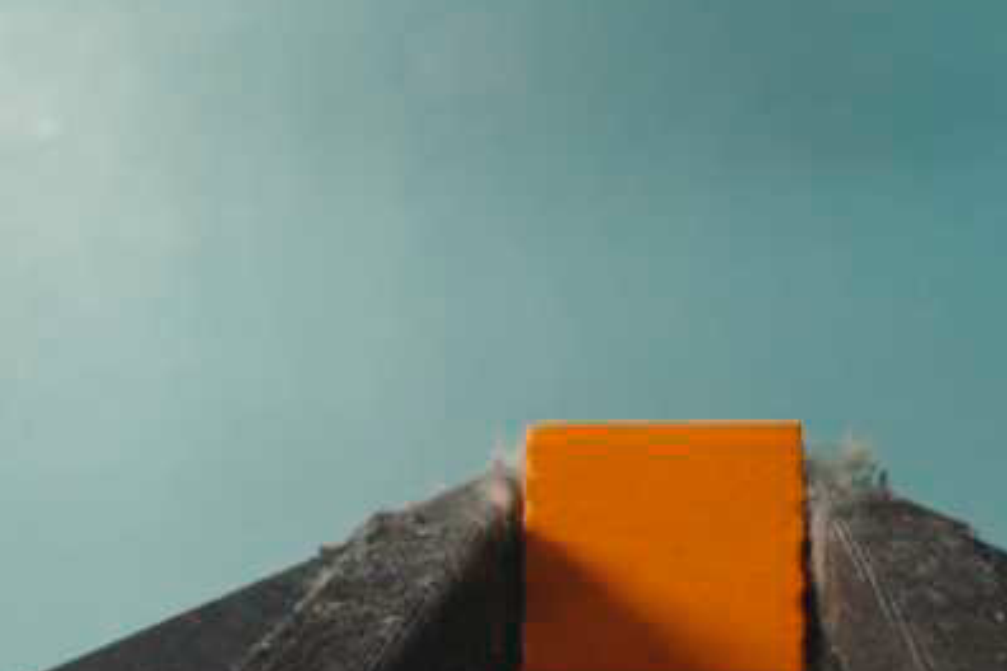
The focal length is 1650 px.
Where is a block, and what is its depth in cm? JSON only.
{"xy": [659, 552], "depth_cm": 14.1}
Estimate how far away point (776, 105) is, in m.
0.38
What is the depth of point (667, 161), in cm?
38.3
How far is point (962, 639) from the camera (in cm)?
10.5
